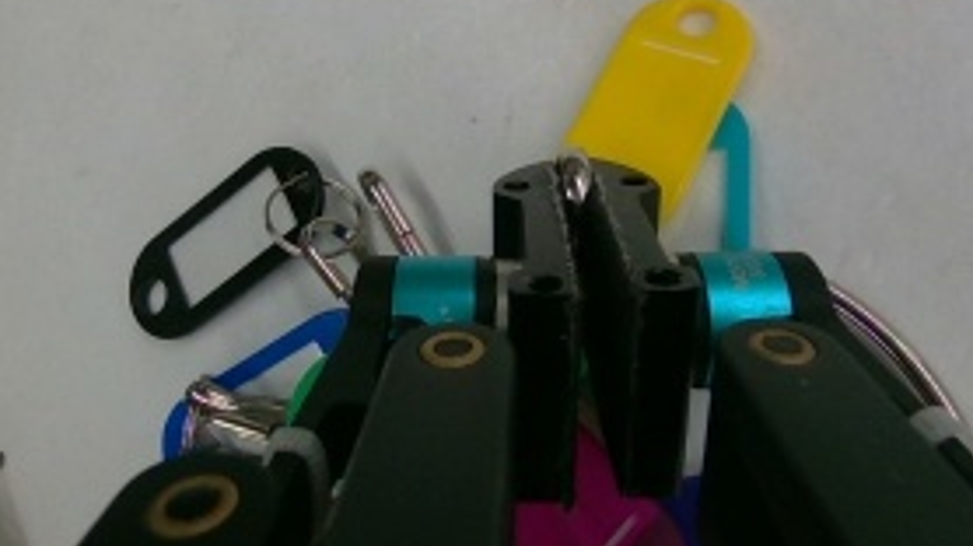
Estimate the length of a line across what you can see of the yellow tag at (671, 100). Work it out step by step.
Real span ~ 2.2 cm
Opposite edges: (604, 67), (720, 124)
Apparent span = sqrt((720 - 604)**2 + (124 - 67)**2) = 129 px
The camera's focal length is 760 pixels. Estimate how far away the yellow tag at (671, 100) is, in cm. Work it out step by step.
Distance = focal length * real span / apparent span = 760 * 2.2 / 129 = 13.0 cm
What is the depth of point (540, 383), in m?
0.082
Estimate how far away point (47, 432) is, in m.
0.151
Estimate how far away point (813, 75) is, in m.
0.124
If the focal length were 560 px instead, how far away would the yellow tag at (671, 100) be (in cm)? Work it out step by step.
Distance = focal length * real span / apparent span = 560 * 2.2 / 129 = 9.6 cm
